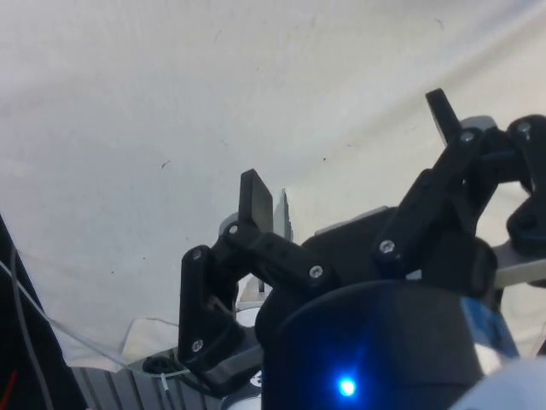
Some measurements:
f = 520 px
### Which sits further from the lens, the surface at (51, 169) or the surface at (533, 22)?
surface at (51, 169)

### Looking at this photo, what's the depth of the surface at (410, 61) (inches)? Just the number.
22.2

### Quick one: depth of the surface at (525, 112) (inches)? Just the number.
23.8

